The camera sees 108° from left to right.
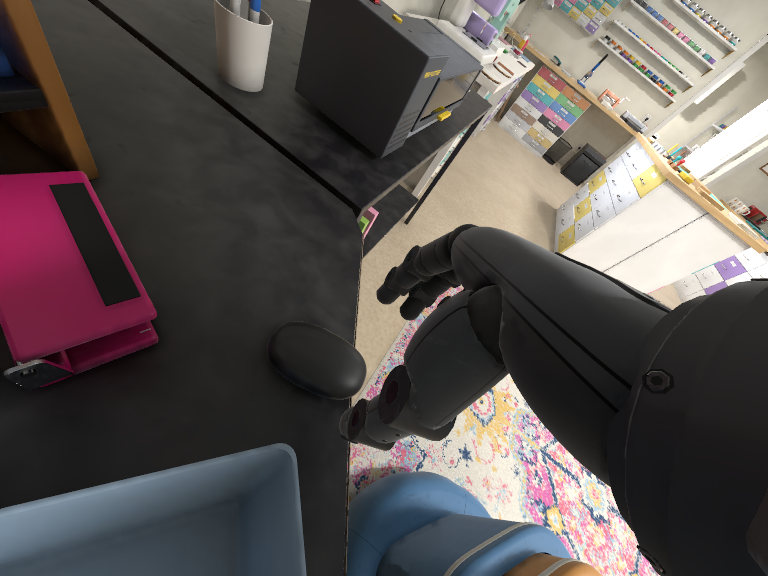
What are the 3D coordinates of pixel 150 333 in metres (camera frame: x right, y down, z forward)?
(-0.191, 0.037, 0.228)

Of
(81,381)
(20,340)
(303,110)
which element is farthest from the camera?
(303,110)

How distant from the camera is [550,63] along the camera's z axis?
328.4 cm

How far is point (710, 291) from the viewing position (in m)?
3.08

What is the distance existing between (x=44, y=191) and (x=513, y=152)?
420.4cm

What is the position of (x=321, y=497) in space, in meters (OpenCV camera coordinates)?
(-0.051, 0.172, 0.229)

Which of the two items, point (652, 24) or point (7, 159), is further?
point (652, 24)

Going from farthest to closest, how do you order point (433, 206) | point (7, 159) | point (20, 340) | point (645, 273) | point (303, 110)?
1. point (645, 273)
2. point (433, 206)
3. point (303, 110)
4. point (7, 159)
5. point (20, 340)

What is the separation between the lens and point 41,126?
252 mm

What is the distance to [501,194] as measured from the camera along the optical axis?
266.8 cm

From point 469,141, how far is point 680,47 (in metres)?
2.68

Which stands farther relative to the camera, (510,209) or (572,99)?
(572,99)

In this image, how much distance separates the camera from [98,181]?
0.29 m

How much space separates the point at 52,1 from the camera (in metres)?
0.40

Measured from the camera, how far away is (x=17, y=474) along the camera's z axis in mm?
171

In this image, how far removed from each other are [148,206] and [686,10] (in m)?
5.20

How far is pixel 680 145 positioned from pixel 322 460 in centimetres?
873.8

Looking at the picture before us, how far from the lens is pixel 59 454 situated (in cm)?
18.2

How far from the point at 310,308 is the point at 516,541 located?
2.020 feet

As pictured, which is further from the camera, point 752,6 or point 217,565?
point 752,6

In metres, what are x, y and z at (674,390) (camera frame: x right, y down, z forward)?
(0.043, 0.015, 0.042)

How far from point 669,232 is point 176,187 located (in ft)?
9.04

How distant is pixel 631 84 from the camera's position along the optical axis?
351.1 cm
